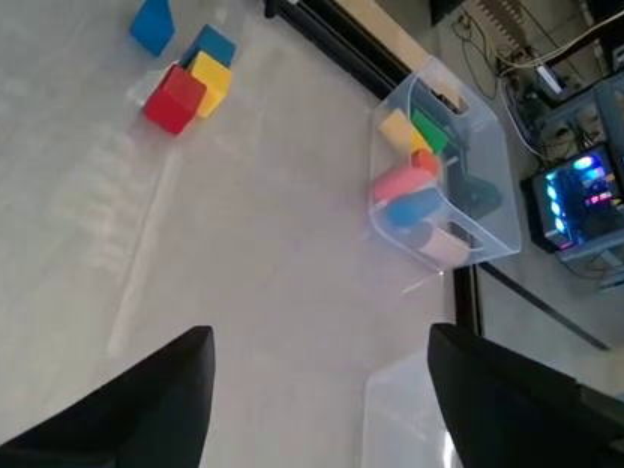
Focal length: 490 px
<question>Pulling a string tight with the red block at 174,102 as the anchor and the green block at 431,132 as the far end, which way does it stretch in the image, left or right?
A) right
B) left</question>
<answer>A</answer>
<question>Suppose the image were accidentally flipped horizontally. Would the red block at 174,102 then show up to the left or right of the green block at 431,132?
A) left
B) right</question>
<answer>B</answer>
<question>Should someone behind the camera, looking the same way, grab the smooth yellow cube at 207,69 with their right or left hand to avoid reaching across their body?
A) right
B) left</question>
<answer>B</answer>
